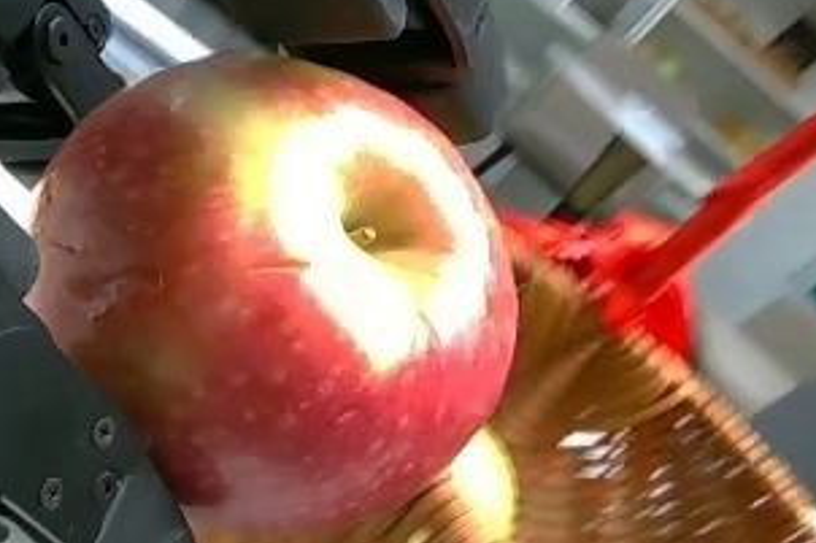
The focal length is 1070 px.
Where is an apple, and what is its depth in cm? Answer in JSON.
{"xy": [274, 274], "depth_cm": 12.7}
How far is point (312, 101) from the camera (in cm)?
14.6
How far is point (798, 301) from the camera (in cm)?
318.1
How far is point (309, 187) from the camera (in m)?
0.137
